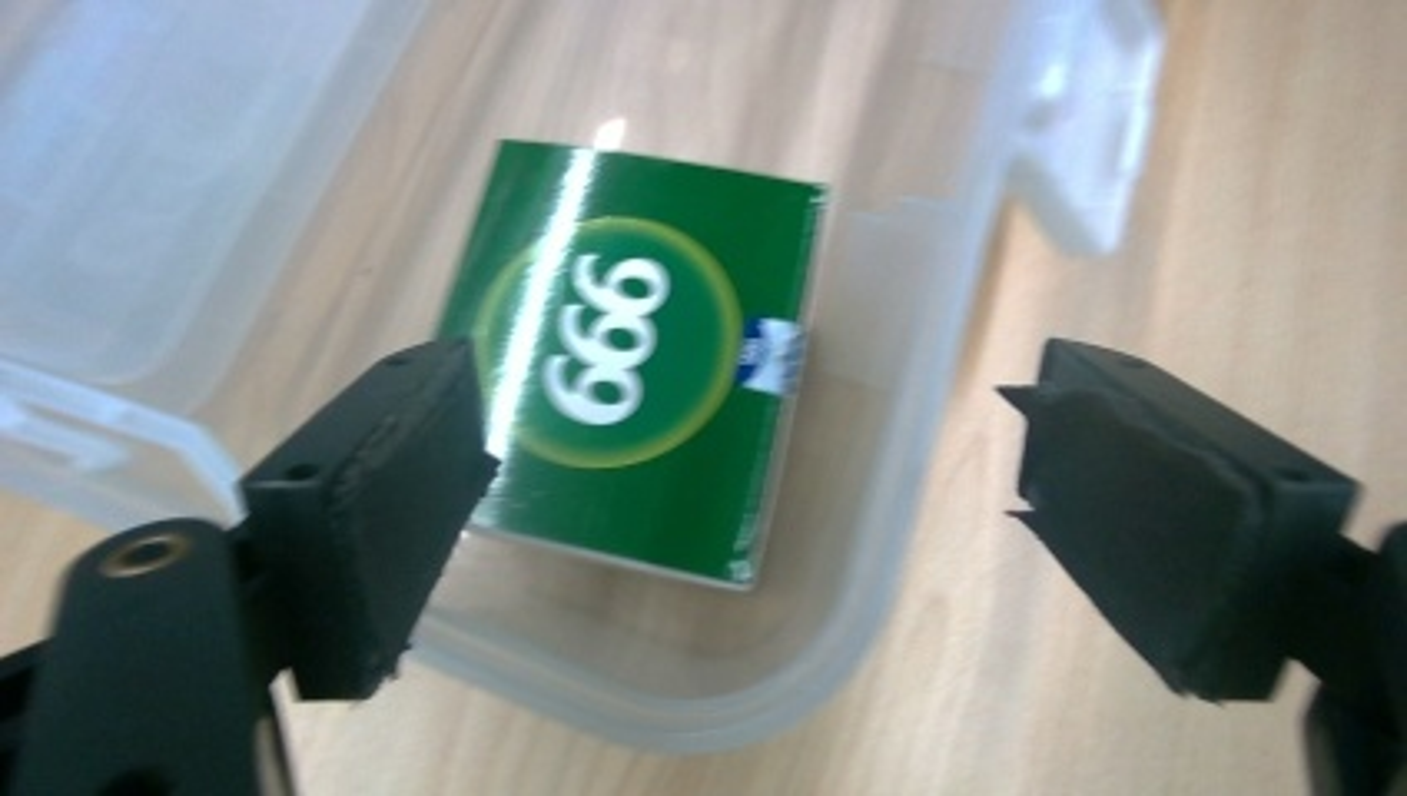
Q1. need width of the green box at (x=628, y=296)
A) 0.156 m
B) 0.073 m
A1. B

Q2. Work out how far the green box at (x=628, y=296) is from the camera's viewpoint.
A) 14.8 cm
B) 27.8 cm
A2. A

